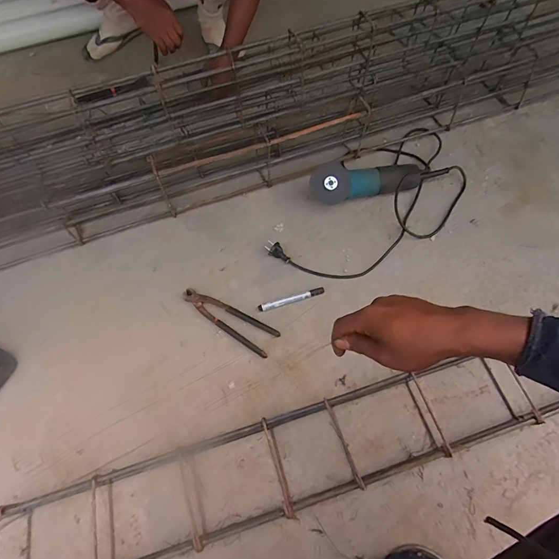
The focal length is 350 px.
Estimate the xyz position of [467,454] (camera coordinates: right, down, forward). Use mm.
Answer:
(325, 303, 600)

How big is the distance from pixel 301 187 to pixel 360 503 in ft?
2.173

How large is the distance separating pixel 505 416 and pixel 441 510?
20.3 centimetres

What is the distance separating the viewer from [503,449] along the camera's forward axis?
0.604 meters

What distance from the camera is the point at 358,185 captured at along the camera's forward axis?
0.820 meters

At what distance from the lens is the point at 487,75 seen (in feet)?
3.300

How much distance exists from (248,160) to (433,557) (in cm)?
89.8

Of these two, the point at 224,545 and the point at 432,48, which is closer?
the point at 224,545

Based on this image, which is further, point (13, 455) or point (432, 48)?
point (432, 48)

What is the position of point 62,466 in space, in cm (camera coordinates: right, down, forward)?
(-39.2, 33.7, 62.7)

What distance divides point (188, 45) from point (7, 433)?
1183 millimetres

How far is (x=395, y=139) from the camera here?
926 millimetres

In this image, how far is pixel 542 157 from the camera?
2.845 feet

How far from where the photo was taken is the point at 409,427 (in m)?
0.627

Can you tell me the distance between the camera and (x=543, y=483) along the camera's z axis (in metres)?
0.578

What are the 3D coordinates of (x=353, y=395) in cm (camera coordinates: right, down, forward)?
(13.1, 20.3, 61.1)

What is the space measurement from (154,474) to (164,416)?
0.094m

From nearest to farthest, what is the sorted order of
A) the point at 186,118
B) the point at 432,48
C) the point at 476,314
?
the point at 476,314 < the point at 186,118 < the point at 432,48

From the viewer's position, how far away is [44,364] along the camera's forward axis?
0.703m

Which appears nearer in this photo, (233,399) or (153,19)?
(233,399)

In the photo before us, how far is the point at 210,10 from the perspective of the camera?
1.046 m

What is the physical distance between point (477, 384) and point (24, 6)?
6.061ft

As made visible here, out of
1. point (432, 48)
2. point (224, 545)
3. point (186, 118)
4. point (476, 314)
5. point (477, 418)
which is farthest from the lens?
point (432, 48)
